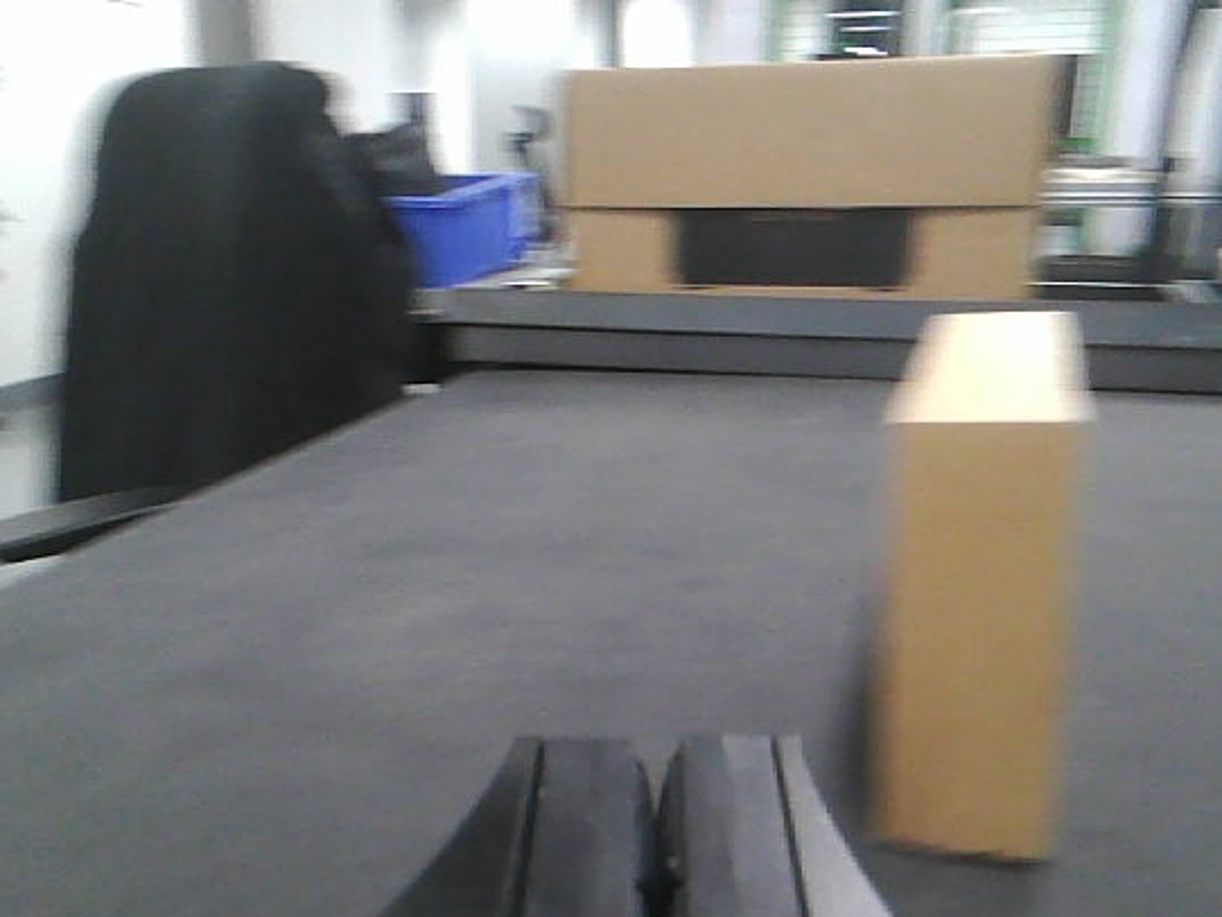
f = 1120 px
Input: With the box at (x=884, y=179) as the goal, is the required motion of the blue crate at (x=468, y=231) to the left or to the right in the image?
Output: right
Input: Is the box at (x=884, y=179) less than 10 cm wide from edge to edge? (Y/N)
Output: N.
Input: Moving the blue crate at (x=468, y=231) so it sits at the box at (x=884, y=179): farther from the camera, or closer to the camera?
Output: closer
